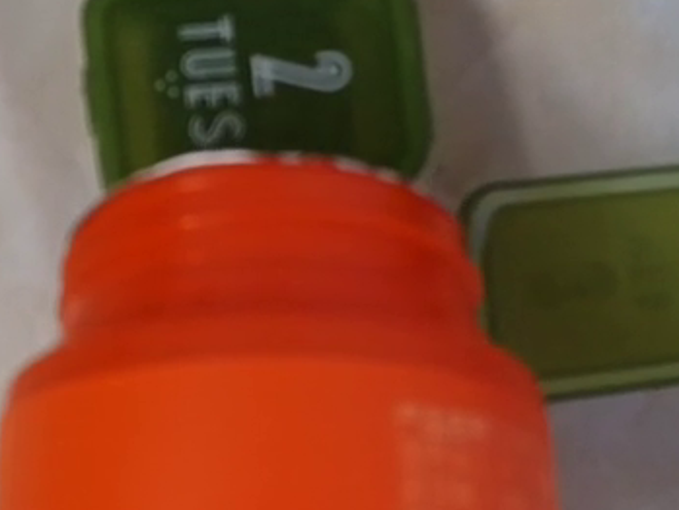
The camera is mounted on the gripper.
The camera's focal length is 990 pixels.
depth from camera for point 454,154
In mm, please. 146
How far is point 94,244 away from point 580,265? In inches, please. 3.2
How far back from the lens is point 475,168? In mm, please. 146
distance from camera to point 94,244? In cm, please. 8.6
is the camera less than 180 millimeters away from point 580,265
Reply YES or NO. YES
